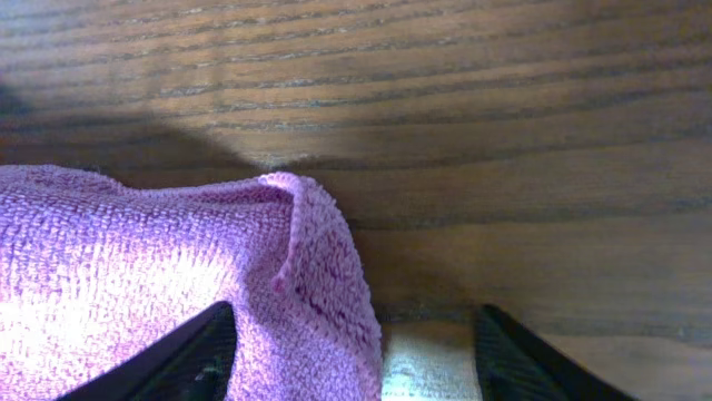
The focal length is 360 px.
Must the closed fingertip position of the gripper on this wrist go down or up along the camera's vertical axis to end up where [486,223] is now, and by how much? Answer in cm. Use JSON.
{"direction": "up", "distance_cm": 2.8}

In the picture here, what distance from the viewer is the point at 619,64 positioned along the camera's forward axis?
0.290 feet

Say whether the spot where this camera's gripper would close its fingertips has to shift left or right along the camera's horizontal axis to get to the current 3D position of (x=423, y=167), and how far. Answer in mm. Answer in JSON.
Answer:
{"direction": "right", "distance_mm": 19}

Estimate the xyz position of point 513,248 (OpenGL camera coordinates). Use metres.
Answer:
(0.042, -0.013, -0.095)

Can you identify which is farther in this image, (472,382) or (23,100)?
(23,100)

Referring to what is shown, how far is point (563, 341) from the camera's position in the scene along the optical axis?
0.093m

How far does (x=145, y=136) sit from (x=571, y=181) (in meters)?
0.127

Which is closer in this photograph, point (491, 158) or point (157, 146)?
point (491, 158)

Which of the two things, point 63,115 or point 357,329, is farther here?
point 63,115

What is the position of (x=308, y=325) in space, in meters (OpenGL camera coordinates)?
(-0.011, -0.031, -0.088)

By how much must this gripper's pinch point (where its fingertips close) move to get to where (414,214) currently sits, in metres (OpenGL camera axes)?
(0.017, 0.031, -0.005)

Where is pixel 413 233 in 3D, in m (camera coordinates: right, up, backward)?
(0.017, -0.010, -0.100)

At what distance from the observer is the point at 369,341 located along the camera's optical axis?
0.094 m

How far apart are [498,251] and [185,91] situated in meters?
0.104

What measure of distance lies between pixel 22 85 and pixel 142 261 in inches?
3.44

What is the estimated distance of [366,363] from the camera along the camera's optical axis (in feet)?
0.300

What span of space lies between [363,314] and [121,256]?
0.066m

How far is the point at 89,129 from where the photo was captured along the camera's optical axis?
0.396ft

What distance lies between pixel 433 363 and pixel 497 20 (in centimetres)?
9.4

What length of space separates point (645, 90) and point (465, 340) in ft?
0.254

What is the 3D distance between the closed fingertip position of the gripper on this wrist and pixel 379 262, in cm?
2.0

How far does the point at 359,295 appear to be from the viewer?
0.094 m

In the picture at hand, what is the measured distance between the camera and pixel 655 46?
8.7 centimetres

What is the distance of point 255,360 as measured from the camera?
0.314ft

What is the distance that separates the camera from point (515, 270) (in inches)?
3.73
